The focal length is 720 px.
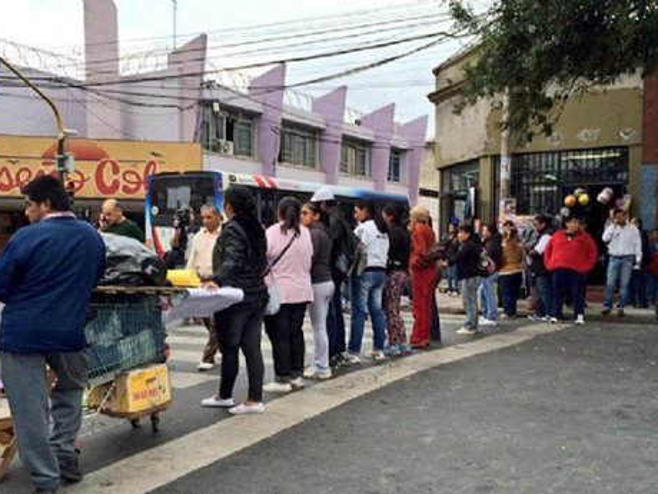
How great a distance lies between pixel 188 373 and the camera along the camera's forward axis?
7900 mm

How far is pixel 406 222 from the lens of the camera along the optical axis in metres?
9.25

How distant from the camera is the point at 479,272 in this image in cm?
1083

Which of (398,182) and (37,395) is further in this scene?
(398,182)

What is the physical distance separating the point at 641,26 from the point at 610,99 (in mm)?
6326

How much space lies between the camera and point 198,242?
8.03 m

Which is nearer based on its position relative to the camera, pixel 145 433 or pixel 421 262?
pixel 145 433

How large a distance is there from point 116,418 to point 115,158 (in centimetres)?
2380

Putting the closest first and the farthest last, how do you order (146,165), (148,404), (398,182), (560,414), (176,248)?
(148,404)
(560,414)
(176,248)
(146,165)
(398,182)

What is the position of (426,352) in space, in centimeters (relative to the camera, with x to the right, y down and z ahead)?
(124, 134, 916)

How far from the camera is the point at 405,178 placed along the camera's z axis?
49816mm

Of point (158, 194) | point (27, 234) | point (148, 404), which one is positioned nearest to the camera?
point (27, 234)

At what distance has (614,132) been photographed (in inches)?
595

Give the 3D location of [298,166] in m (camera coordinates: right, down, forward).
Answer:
(-1.65, -4.29, 38.70)

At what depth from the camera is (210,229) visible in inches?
308

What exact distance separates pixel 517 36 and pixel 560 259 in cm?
390

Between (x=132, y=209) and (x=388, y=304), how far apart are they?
21455mm

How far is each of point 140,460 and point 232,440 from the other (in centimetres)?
73

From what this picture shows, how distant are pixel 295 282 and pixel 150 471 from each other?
8.50ft

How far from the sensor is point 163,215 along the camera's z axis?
2018cm

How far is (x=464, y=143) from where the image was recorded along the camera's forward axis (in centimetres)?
1839

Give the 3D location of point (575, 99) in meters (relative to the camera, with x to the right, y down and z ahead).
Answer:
(5.24, -3.13, 15.44)
